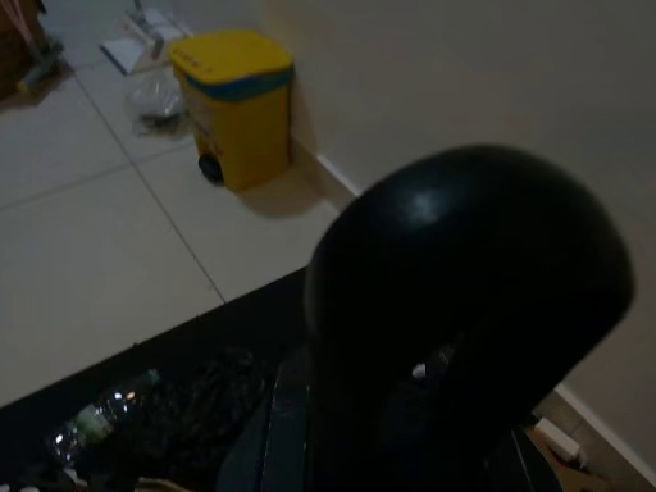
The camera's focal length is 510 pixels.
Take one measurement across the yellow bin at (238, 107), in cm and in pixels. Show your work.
True size ≈ 24.7 cm
Endpoints: (190, 121), (291, 93)
Apparent size = √((291 − 190)² + (121 − 93)²) = 105 px
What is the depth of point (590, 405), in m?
0.773
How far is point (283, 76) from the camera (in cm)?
108.2
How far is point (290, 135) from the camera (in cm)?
123.3
